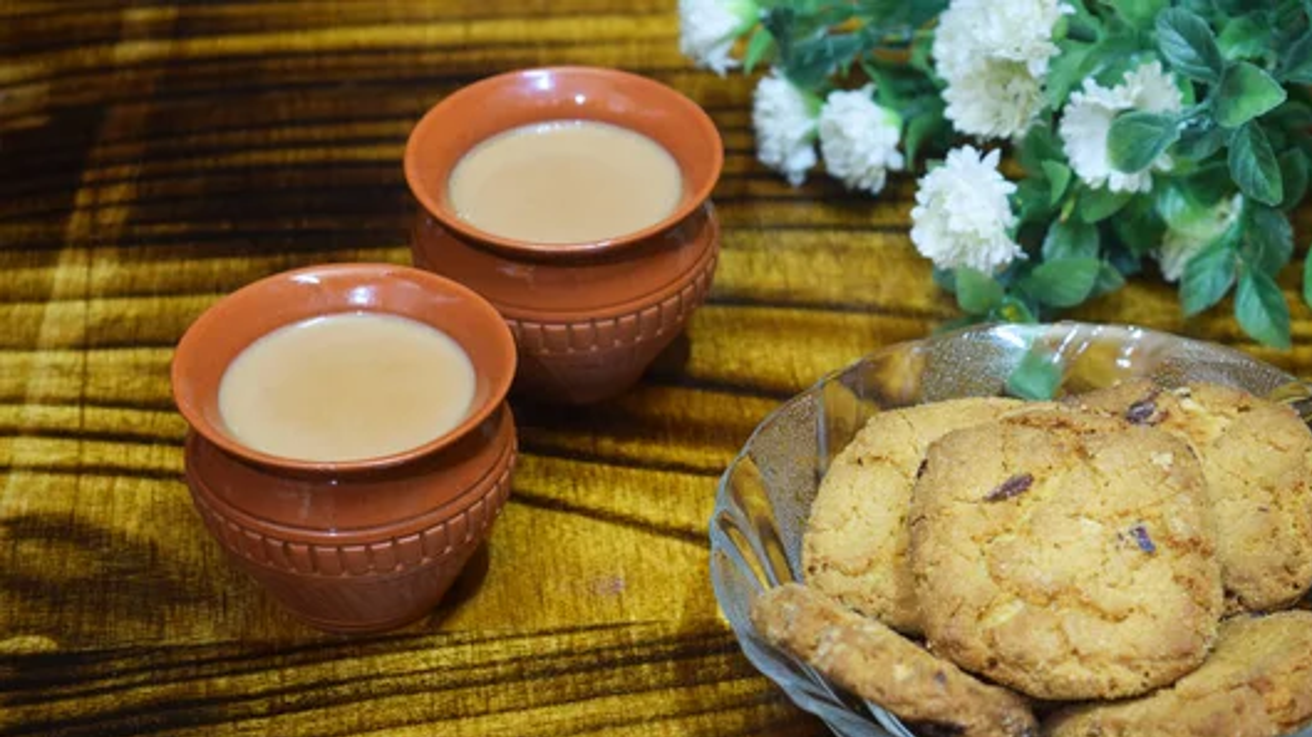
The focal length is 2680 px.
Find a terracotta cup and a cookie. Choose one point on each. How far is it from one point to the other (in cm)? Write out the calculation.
Terracotta cup: pixel (363, 502), depth ≈ 56.1 cm
Cookie: pixel (1221, 698), depth ≈ 52.4 cm
Difference in the image plane ≈ 17.7 cm
Depth difference = 56.1 − 52.4 = 3.7 cm
Distance = √(difference in the image plane² + depth difference²) = √(17.7² + 3.7²) = 18.1 cm
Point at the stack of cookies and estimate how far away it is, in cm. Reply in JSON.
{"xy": [1077, 576], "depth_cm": 54.2}
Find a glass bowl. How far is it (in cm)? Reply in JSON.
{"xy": [1082, 358], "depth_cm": 62.9}
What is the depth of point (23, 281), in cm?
69.0
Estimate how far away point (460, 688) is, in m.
0.588
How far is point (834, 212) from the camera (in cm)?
72.7
